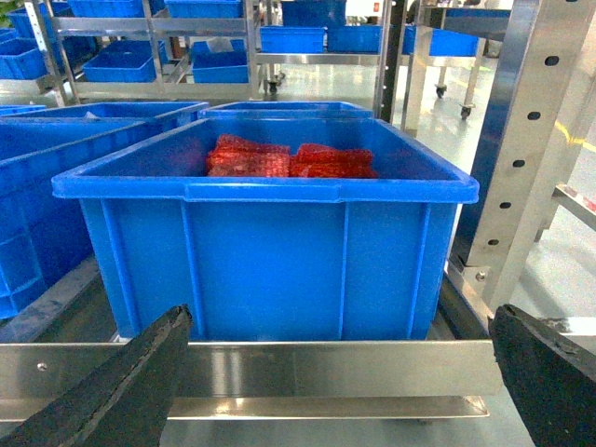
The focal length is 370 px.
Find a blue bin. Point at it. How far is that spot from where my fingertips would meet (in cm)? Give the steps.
Where the fingertips would meet: pixel (337, 315), depth ≈ 10.1 cm
Blue bin: pixel (267, 258), depth ≈ 32.8 cm
Forward = object depth - fingertip depth = 32.8 - 10.1 = 22.7 cm
Right of the fingertips ≈ -4.1 cm
Down from the fingertips ≈ 0.1 cm
Distance = √(forward² + right² + down²) = √(22.7² + (-4.1)² + 0.1²) = 23.1 cm
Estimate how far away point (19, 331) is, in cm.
35.7
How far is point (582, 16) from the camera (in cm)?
32.3
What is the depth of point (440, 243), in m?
0.32
